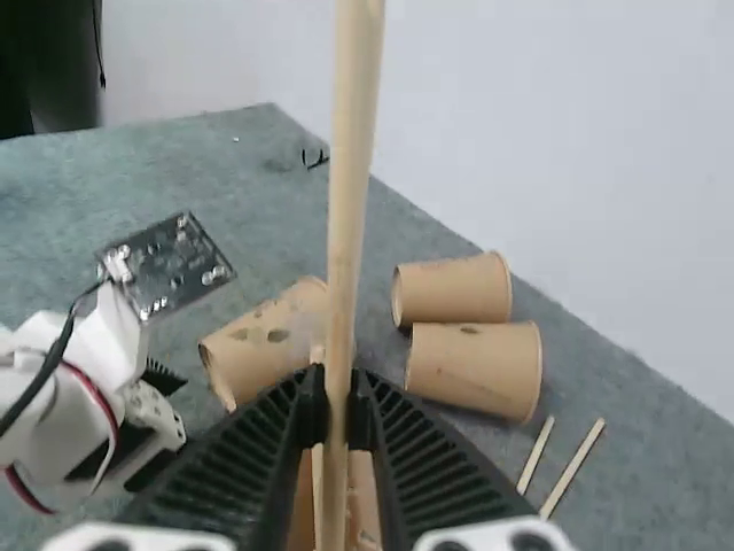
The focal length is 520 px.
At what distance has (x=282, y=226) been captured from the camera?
1.921 feet

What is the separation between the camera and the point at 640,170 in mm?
473

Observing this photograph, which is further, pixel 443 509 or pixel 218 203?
pixel 218 203

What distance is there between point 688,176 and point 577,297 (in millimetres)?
171

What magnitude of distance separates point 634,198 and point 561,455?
0.244 m

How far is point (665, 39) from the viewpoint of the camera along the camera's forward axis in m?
0.420

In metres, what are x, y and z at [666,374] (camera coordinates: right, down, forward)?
(0.310, 0.100, 0.531)

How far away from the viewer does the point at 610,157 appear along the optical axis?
487 mm

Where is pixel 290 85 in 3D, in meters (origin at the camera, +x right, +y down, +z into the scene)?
(-0.103, -0.277, 0.759)

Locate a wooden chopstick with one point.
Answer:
(350, 173)

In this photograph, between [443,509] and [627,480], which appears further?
[627,480]

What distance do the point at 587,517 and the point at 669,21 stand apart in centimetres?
38.7

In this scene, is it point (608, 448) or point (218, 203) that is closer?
point (608, 448)

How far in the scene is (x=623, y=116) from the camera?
0.466 m

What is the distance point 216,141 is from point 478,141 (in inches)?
13.78

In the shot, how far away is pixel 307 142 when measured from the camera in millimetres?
747

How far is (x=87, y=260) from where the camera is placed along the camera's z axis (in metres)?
0.493

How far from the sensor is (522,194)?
56.9 cm
